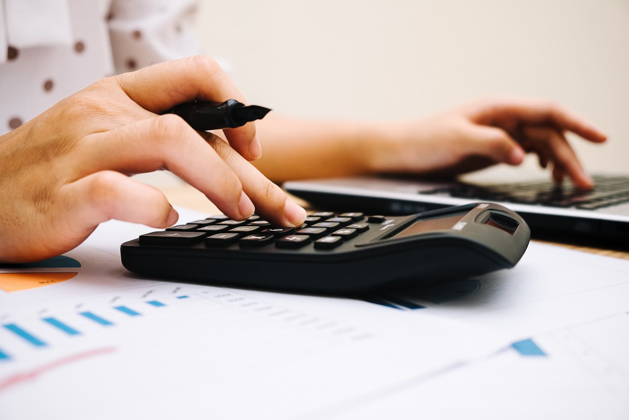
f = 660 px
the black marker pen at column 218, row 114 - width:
1.0 centimetres.
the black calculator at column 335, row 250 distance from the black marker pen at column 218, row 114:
7.2 centimetres.
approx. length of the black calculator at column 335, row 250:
14.3 centimetres.
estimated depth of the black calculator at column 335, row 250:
23.0 centimetres.
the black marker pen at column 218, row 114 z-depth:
25.6 centimetres.
